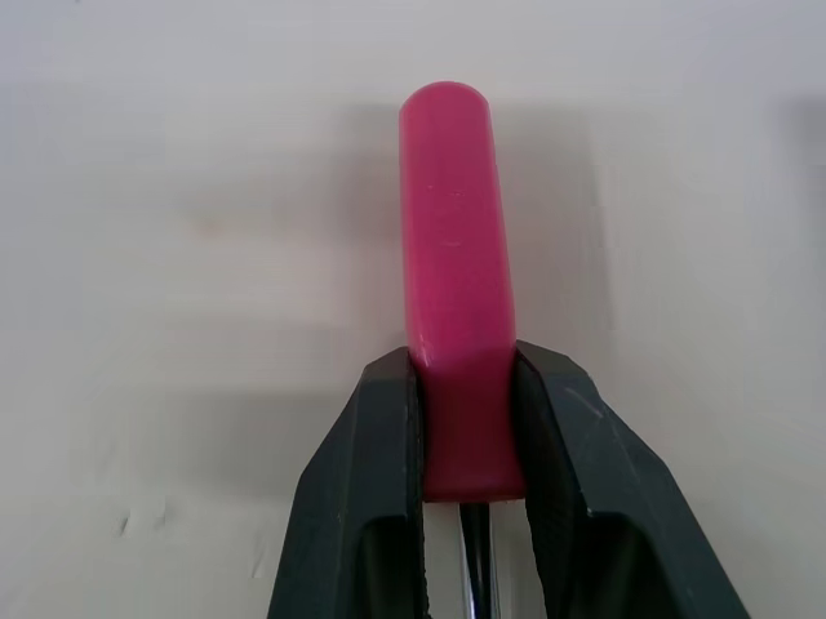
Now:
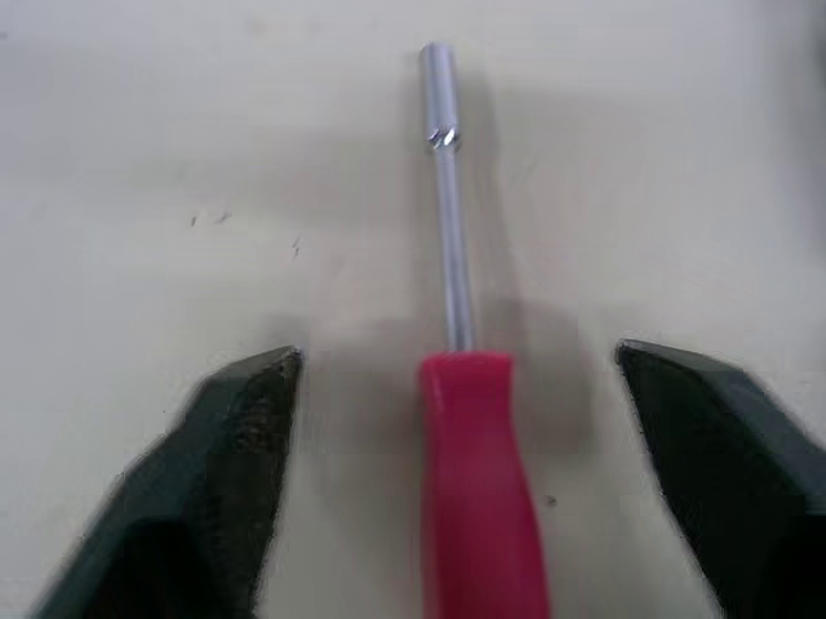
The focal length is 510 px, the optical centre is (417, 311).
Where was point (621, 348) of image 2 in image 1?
on the gripper
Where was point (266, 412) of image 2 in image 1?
on the gripper
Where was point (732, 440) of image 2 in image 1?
on the gripper
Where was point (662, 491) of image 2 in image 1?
on the gripper
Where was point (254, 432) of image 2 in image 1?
on the gripper
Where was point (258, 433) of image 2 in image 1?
on the gripper
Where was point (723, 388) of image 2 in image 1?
on the gripper
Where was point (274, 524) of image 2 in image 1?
on the gripper
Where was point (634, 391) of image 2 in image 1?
on the gripper
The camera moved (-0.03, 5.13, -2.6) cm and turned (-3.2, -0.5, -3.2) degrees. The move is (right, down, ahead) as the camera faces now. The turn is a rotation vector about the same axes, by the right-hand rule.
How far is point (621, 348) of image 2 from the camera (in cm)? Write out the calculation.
Same point in image 1: it moves with the camera, so can't triangulate
Depth by eye ~ 10.0 cm
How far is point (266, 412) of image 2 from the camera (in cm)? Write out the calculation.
Same point in image 1: it moves with the camera, so can't triangulate
Depth by eye ~ 8.0 cm
